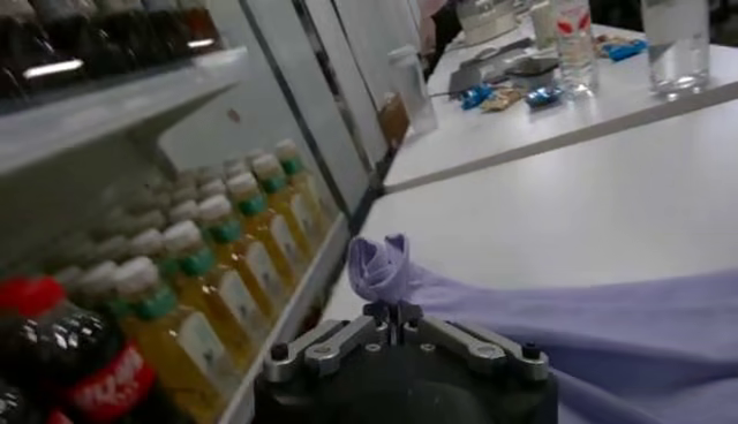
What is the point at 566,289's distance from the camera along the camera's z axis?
29.7cm

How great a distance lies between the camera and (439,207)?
0.536 meters

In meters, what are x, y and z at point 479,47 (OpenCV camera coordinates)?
(0.519, -0.804, 1.788)

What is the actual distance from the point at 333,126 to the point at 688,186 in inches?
81.32

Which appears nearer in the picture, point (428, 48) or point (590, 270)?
point (590, 270)

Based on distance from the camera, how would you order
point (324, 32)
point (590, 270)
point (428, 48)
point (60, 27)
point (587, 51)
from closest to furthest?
point (590, 270) → point (60, 27) → point (587, 51) → point (324, 32) → point (428, 48)

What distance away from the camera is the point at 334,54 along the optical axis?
8.300 ft

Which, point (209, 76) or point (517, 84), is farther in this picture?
point (517, 84)

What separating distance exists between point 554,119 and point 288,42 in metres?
1.729

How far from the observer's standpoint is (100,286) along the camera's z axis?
0.404 m

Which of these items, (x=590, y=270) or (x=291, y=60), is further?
(x=291, y=60)

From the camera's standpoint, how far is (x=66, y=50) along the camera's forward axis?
0.413m

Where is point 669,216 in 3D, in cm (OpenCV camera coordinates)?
(27.3, -0.2, 34.3)

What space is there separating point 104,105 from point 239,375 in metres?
0.347

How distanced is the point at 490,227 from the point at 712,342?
222 millimetres

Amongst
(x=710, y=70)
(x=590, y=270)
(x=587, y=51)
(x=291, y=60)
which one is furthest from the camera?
(x=291, y=60)

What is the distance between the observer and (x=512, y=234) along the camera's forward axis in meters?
0.415

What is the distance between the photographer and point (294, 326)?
0.570 meters

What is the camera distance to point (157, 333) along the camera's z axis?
0.397 meters

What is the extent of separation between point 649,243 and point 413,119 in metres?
0.639

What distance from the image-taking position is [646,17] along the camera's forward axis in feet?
1.765

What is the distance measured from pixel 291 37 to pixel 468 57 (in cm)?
97.4

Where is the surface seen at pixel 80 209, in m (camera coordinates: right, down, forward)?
(-0.480, -0.015, 0.624)
